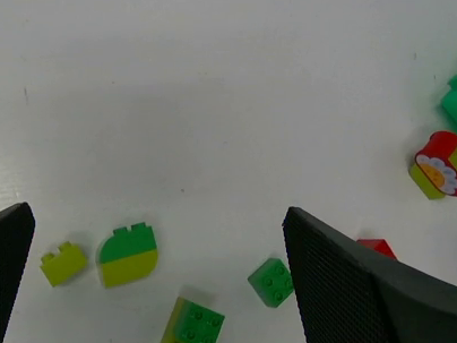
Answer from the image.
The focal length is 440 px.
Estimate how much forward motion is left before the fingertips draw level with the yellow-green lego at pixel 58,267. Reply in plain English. Projected onto the approach axis, the distance from the fingertips to the yellow-green lego at pixel 58,267 comes to 69 millimeters.
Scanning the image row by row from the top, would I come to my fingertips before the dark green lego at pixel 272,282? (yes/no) Yes.
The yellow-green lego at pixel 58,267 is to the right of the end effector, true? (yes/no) no
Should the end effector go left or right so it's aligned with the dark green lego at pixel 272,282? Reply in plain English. Aligning the TCP with the dark green lego at pixel 272,282 requires a shift to the right.
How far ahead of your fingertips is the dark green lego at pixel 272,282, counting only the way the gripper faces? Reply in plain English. The dark green lego at pixel 272,282 lies ahead of the gripper tips, along the gripper axis, by 88 millimeters.
